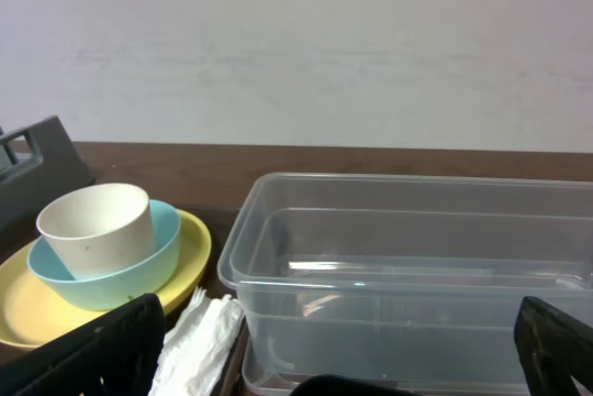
> How far do the arm's fingertips sit from the white napkin at x=200, y=339?
Around 20 cm
> How far forward until the jaws are level with the cup at x=94, y=223?
Around 21 cm
> Before grasping the cup at x=94, y=223, does the gripper need to go left?
Yes
